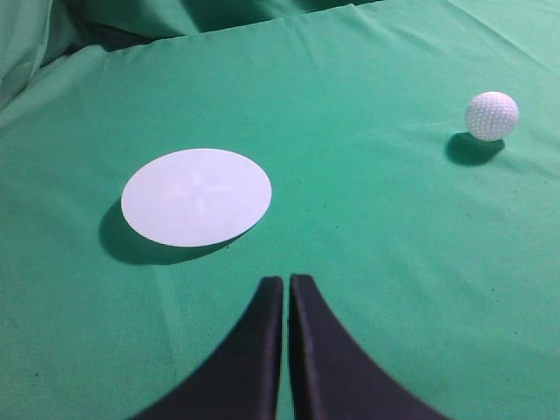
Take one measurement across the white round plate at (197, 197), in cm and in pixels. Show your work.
Actual size ≈ 12.1 cm
Opposite edges: (121, 197), (271, 197)
Size in pixels = 271 − 121 = 150 px
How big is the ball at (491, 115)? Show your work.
Actual size ≈ 4.0 cm
Opposite edges: (487, 141), (495, 91)
Size in pixels = √((495 − 487)² + (141 − 91)²) = 51 px
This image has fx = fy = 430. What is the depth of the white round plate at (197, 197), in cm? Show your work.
Distance = focal length × actual size ÷ size in pixels = 430 × 12.1 ÷ 150 = 34.7 cm
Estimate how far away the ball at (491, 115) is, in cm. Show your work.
Distance = focal length × actual size ÷ size in pixels = 430 × 4.0 ÷ 51 = 33.7 cm
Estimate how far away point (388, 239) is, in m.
0.30
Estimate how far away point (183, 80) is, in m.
0.55
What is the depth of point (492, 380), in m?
0.22
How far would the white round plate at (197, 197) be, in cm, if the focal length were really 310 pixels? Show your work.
Distance = focal length × actual size ÷ size in pixels = 310 × 12.1 ÷ 150 = 25.0 cm
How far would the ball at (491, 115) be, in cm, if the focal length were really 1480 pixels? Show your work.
Distance = focal length × actual size ÷ size in pixels = 1480 × 4.0 ÷ 51 = 116.1 cm
